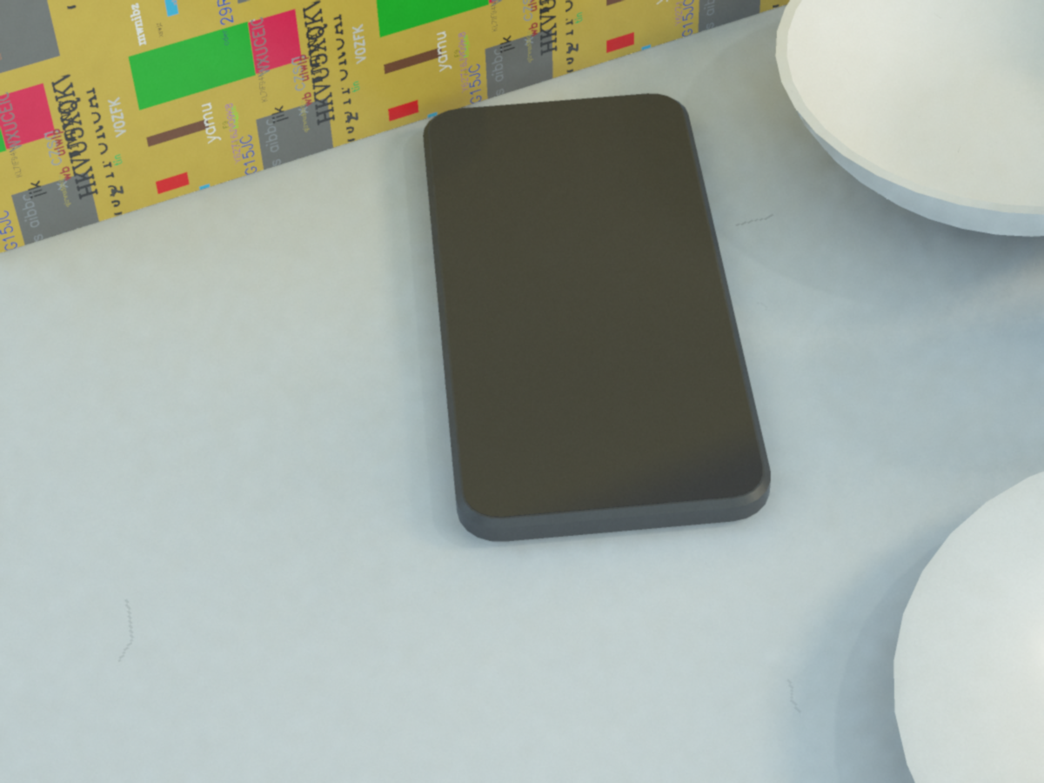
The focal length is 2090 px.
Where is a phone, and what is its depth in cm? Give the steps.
Pixel: (586, 323)
Edges: (441, 328), (731, 302)
Size in pixels = √((731 − 441)² + (328 − 302)²) = 291 px
Physical size ≈ 7.4 cm
Distance from the camera = focal length × physical size / size in pixels = 2090 × 7.4 / 291 = 53.1 cm
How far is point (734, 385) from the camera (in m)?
0.511
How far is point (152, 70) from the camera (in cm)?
54.5
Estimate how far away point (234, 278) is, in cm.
55.4
